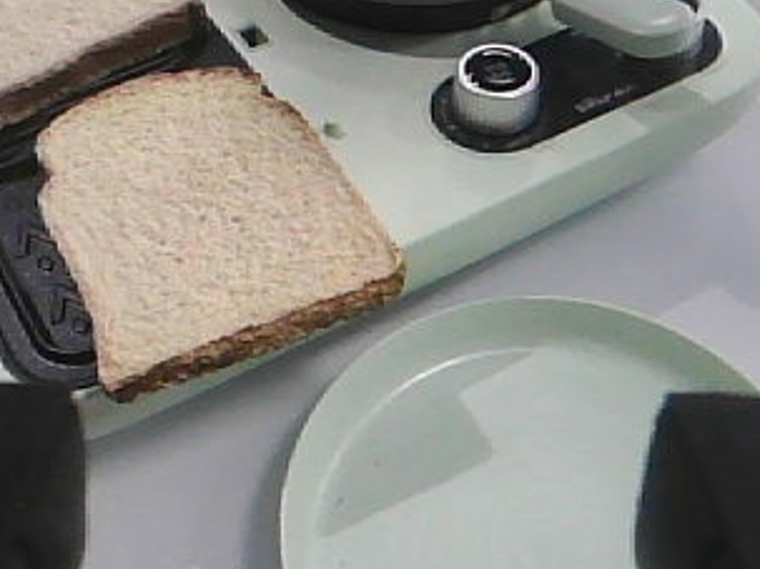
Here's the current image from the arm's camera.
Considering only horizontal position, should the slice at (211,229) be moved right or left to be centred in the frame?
Right
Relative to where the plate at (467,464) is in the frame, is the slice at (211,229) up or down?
Up
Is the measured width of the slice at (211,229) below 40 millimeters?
No
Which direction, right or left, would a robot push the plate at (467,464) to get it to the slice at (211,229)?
Left
